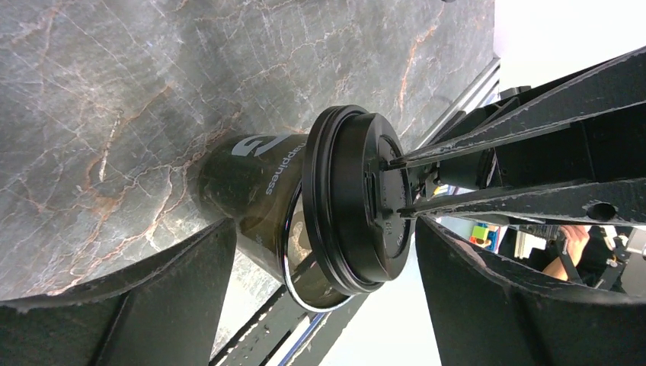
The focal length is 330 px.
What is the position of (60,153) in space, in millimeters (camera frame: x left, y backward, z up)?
(116, -141, 13)

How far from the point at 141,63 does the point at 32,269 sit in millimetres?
104

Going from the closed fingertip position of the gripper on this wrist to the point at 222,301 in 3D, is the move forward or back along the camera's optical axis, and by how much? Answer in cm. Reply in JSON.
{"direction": "back", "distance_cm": 2.0}

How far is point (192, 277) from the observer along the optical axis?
0.332ft

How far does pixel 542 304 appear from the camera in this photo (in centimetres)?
6.1

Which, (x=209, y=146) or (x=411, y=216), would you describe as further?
(x=209, y=146)

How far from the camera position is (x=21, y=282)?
0.14 meters

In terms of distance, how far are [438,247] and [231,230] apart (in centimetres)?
8.6

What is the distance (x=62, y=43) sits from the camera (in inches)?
5.31

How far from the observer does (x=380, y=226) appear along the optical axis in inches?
5.41

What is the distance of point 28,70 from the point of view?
129 millimetres

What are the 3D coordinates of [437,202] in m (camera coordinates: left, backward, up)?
(-0.051, -0.154, -0.009)

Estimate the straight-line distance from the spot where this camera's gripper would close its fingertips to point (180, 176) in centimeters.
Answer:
9.2

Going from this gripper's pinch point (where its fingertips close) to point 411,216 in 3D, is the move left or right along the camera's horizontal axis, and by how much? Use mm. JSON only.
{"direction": "right", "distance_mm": 42}

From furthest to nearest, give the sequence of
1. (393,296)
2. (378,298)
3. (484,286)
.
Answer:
(393,296)
(378,298)
(484,286)

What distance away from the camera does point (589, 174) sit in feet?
0.52

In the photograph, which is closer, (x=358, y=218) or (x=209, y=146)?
(x=358, y=218)

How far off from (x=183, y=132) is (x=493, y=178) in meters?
0.35

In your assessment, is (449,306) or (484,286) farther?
(449,306)

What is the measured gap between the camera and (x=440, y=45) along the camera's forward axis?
0.41 m

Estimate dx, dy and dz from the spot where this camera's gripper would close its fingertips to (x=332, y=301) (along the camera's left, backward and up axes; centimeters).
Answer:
(-0.4, -1.2, -3.9)

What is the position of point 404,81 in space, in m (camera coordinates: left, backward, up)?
(-0.084, -0.361, 0.113)

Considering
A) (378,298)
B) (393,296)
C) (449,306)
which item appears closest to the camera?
(449,306)

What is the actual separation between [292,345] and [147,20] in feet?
0.89

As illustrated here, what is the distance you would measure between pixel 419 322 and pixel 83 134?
0.55 meters

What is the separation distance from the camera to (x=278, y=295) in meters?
0.27

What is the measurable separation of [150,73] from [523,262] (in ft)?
4.95
